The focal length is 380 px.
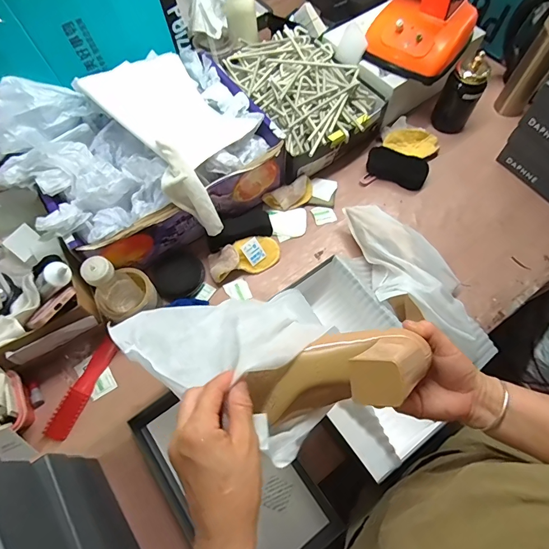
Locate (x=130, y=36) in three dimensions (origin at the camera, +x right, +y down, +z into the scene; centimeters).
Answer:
(-24.9, -41.3, 65.0)

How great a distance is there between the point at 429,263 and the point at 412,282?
85mm

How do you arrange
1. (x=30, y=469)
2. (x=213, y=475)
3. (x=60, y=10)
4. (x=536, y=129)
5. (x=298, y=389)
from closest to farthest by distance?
(x=213, y=475) < (x=298, y=389) < (x=30, y=469) < (x=60, y=10) < (x=536, y=129)

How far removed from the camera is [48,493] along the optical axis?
1.326 feet

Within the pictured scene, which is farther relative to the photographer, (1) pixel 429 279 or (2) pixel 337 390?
(1) pixel 429 279

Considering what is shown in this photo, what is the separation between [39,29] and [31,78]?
0.078 metres

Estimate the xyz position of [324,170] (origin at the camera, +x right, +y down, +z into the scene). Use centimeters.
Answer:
(11.1, -22.9, 82.7)

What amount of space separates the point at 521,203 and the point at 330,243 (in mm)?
398

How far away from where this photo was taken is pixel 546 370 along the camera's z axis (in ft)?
2.685

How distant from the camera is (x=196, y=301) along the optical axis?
27.01 inches

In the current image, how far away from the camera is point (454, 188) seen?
784 mm

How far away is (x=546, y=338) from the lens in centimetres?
82.8

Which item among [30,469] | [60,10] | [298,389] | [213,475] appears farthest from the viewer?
[60,10]

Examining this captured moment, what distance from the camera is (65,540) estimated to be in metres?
0.382

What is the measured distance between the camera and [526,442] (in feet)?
1.209

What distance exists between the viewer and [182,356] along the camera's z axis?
0.432m

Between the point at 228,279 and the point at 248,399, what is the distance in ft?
1.302

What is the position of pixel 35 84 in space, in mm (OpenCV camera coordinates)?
(-395, -313, 619)

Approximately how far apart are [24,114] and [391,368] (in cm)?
67.8

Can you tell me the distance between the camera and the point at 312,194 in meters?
0.781

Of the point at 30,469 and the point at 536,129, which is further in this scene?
the point at 536,129

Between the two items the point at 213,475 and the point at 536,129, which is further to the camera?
the point at 536,129

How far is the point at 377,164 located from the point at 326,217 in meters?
0.165
